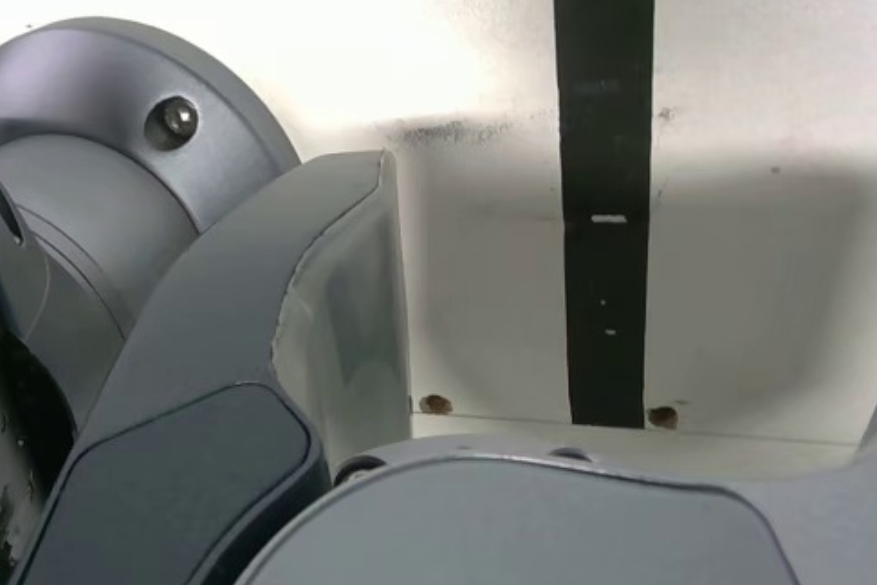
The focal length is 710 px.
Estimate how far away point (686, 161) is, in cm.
15.8
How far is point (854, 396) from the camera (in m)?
0.18
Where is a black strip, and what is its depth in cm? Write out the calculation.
Position in the image: (603, 130)
Edges: (560, 129), (650, 131)
Apparent size = √((650 − 560)² + (131 − 129)²) = 90 px
Physical size ≈ 2.0 cm
Depth = focal length × physical size / apparent size = 710 × 2.0 / 90 = 15.8 cm
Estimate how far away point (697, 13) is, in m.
0.14
